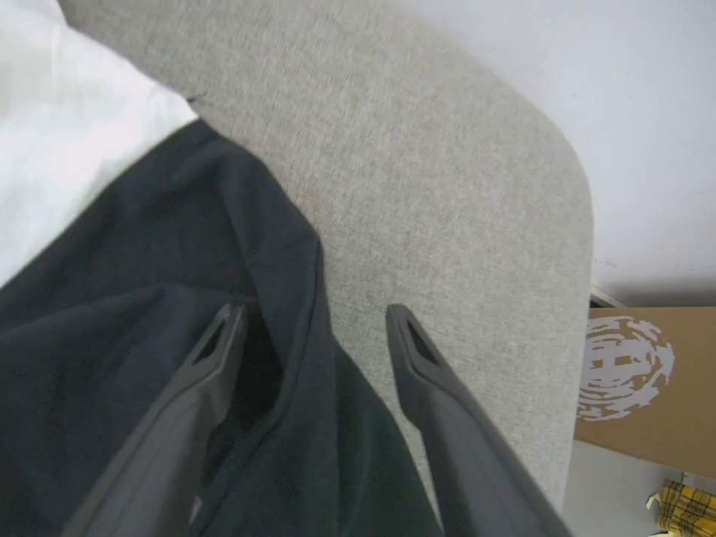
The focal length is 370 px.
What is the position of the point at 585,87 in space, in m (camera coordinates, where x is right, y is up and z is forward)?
(0.198, 0.159, 0.341)

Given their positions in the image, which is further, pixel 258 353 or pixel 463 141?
pixel 463 141

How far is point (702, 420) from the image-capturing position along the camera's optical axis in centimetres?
54.0

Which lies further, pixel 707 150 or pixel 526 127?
pixel 707 150

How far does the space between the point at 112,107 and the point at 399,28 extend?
17.1 cm

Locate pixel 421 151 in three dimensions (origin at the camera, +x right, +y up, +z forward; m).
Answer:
(0.035, 0.065, 0.212)

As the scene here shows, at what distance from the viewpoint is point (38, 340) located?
9.3cm

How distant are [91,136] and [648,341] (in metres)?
0.771

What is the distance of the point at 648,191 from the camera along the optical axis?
448 mm

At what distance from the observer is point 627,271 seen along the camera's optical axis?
0.648 meters

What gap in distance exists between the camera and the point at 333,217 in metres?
0.171

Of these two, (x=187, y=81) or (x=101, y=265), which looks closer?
(x=101, y=265)

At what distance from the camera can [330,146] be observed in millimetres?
178

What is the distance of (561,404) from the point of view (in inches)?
10.05

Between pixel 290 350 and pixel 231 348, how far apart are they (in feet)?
0.116

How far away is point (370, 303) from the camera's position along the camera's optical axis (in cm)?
17.5

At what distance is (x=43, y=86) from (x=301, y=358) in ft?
0.424
